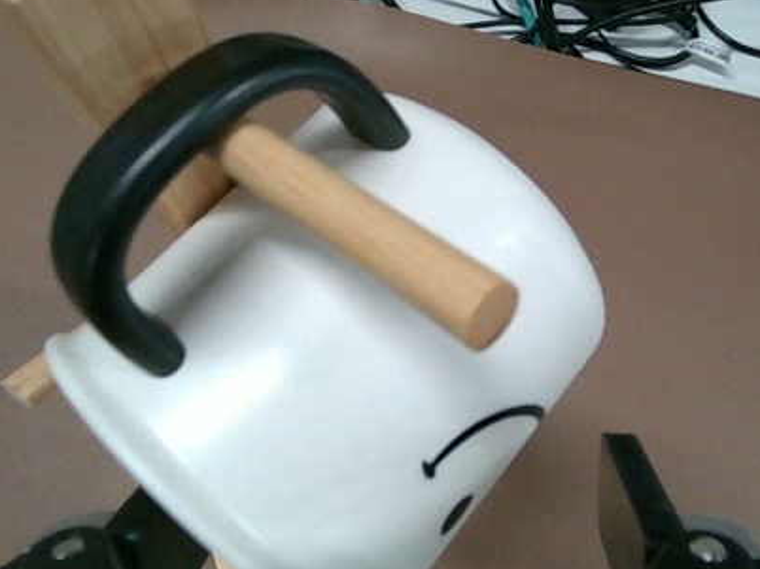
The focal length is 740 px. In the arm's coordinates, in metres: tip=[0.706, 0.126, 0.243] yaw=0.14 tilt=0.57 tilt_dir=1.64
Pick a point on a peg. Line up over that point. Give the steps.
Peg: pixel (377, 241)
Where the gripper would land: (410, 481)
Gap right in the image ≈ -0.002 m
Gap up in the image ≈ 0.020 m
Image right, in the arm's axes = (cos(yaw), sin(yaw)) = (cos(0.14), sin(0.14)) = (0.990, 0.140)
Image up, in the arm's axes = (-sin(yaw), cos(yaw)) = (-0.140, 0.990)
Move = gap right · image right + gap up · image up = -0.002 · (0.990, 0.140) + 0.020 · (-0.140, 0.990) = (-0.005, 0.020) m
Goal = tip + move = (0.706, 0.126) + (-0.005, 0.020) = (0.701, 0.146) m
Distance to move = √((-0.005)² + 0.020²) = 0.021 m
Lined up before moving (within 0.02 m)? 0.021 ≥ 0.02, so no
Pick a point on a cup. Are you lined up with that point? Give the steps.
Cup: pixel (320, 445)
Where the gripper would land: (410, 481)
Gap right in the image ≈ -0.014 m
Gap up in the image ≈ 0.000 m
Image right, in the arm's axes = (cos(yaw), sin(yaw)) = (cos(0.14), sin(0.14)) = (0.990, 0.140)
Image up, in the arm's axes = (-sin(yaw), cos(yaw)) = (-0.140, 0.990)
Move = gap right · image right + gap up · image up = -0.014 · (0.990, 0.140) + 0.000 · (-0.140, 0.990) = (-0.014, -0.002) m
Goal = tip + move = (0.706, 0.126) + (-0.014, -0.002) = (0.692, 0.124) m
Distance to move = √((-0.014)² + (-0.002)²) = 0.014 m
Lined up (within 0.02 m)? 0.014 < 0.02, so yes
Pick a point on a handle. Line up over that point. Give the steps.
Handle: pixel (97, 216)
Where the gripper would land: (410, 481)
Gap right in the image ≈ -0.045 m
Gap up in the image ≈ 0.027 m
Image right, in the arm's axes = (cos(yaw), sin(yaw)) = (cos(0.14), sin(0.14)) = (0.990, 0.140)
Image up, in the arm's axes = (-sin(yaw), cos(yaw)) = (-0.140, 0.990)
Move = gap right · image right + gap up · image up = -0.045 · (0.990, 0.140) + 0.027 · (-0.140, 0.990) = (-0.048, 0.020) m
Goal = tip + move = (0.706, 0.126) + (-0.048, 0.020) = (0.658, 0.146) m
Distance to move = √((-0.048)² + 0.020²) = 0.052 m
Lined up before moving (within 0.02 m)? 0.052 ≥ 0.02, so no
